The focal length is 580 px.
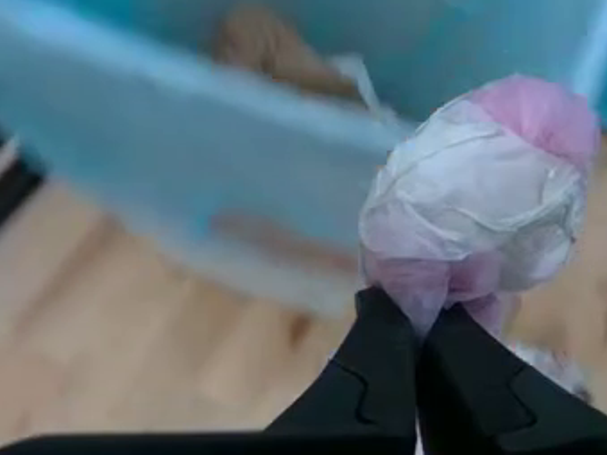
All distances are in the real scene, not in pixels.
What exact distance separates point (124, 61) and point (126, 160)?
37 mm

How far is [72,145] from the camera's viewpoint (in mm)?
183

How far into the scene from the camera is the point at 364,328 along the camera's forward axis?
87mm

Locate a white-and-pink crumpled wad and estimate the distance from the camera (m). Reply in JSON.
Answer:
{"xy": [475, 199], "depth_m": 0.093}

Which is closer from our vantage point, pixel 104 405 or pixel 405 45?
pixel 405 45

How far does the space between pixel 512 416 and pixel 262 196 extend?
12.7cm

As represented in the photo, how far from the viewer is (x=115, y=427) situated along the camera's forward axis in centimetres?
39.3

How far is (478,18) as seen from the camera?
27.7cm

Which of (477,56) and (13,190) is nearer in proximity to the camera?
(477,56)

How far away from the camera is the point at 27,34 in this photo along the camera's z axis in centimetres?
15.4

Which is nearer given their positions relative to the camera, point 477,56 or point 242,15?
point 477,56

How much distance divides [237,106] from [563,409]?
11.2 centimetres

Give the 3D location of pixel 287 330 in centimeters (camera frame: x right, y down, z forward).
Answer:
(-1.0, 7.3, 41.9)

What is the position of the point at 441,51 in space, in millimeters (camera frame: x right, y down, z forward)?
(75, -95, 306)

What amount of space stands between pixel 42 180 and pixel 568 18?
386 millimetres

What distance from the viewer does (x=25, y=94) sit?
0.17 metres

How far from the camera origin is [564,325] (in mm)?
426

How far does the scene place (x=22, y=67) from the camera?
16.3 cm
